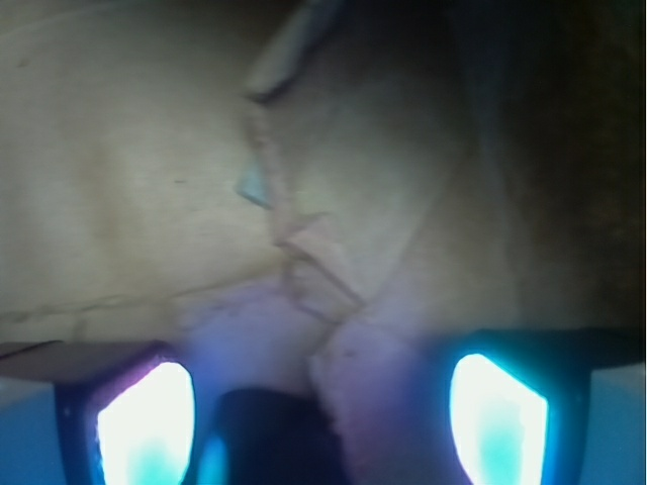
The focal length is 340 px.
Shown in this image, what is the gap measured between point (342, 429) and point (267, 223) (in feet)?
0.151

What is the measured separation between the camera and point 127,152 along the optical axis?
0.216 ft

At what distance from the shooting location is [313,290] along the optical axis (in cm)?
7.0

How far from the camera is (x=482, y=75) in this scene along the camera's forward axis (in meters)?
0.071

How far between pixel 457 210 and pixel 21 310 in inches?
3.66

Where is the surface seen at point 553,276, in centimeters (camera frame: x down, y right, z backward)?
(0.7, 5.7, -7.3)

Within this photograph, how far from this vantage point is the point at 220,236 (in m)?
0.069

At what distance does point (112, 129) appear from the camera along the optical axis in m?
0.065

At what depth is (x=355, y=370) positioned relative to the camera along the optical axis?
7.0 centimetres

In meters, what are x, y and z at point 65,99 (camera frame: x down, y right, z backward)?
(-0.030, -0.049, -0.063)

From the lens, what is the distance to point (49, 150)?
0.206 feet

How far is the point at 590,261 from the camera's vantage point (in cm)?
7.1

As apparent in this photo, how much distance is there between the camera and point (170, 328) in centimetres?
6.6

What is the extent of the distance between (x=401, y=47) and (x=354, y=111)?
1.9cm

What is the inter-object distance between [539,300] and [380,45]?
0.068 m

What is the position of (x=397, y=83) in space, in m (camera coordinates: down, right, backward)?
(-0.037, 0.020, -0.073)

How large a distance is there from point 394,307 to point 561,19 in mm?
76

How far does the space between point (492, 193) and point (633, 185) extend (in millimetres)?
32
